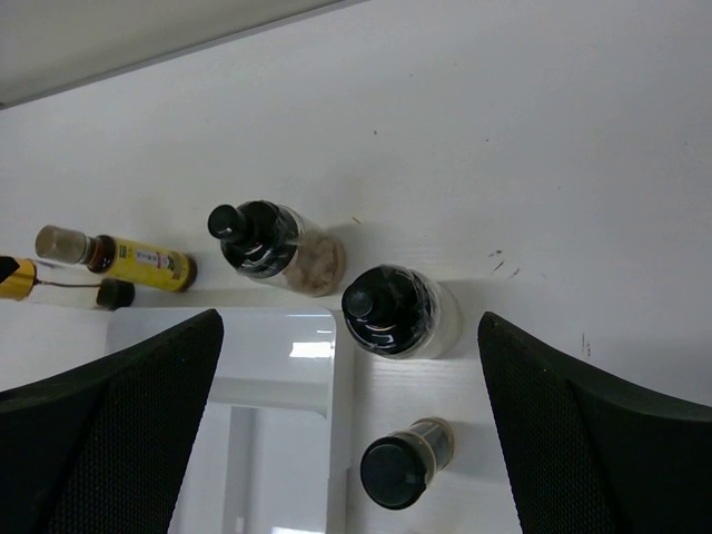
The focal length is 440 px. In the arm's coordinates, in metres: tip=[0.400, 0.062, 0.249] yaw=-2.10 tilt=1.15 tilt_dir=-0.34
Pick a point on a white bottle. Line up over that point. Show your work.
White bottle: pixel (397, 309)
Spot straight below the gripper: (470, 351)
Offset right in the image ≈ -0.019 m
Offset up in the image ≈ 0.019 m
Image right, in the arm's axes = (cos(yaw), sin(yaw)) = (cos(-2.10), sin(-2.10)) = (-0.505, -0.863)
Image up, in the arm's axes = (-sin(yaw), cos(yaw)) = (0.863, -0.505)
Move = offset right × image right + offset up × image up = -0.019 × (-0.505, -0.863) + 0.019 × (0.863, -0.505) = (0.026, 0.007) m
Target = tip + move = (0.400, 0.062) + (0.026, 0.007) = (0.426, 0.069) m
Length of the move = √(0.026² + 0.007²) = 0.027 m
Lined up before the move (within 0.02 m)? 0.027 ≥ 0.02, so no
